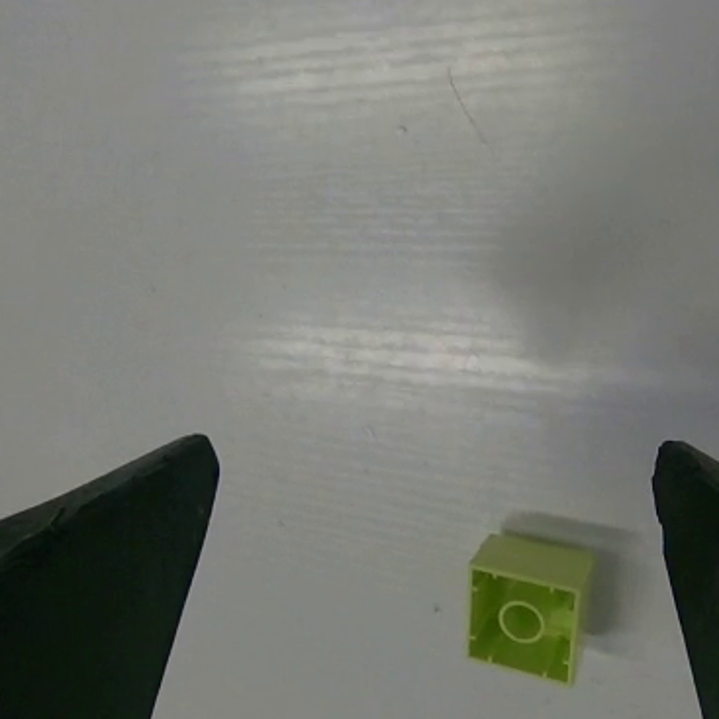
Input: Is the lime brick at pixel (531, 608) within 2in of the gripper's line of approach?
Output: No
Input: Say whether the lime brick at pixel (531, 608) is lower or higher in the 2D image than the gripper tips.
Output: Lower
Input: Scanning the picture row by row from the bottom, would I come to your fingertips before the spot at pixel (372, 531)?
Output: No
